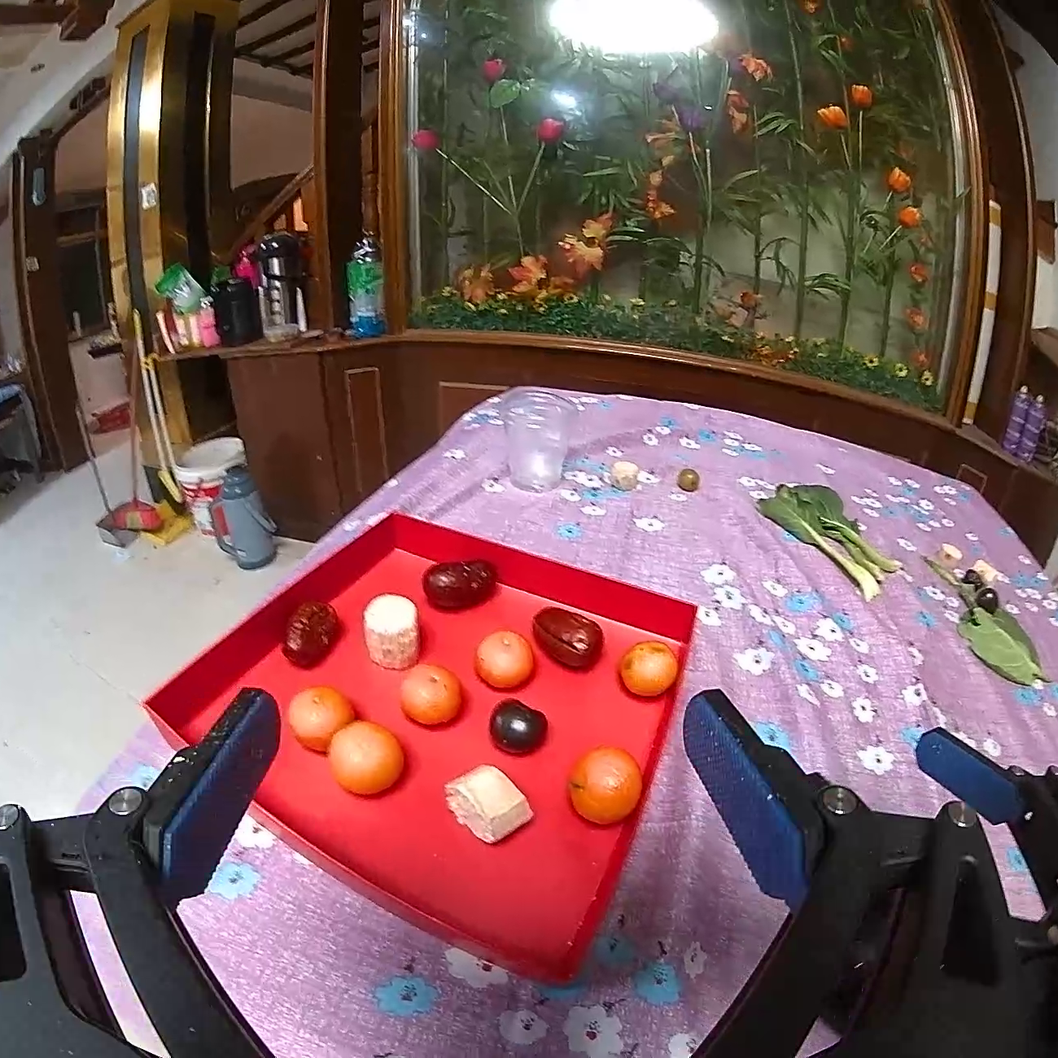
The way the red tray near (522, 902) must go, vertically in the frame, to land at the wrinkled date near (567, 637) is up.
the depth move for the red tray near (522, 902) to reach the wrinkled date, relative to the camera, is farther
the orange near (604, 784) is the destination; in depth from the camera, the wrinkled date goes closer
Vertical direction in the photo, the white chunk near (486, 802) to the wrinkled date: up.
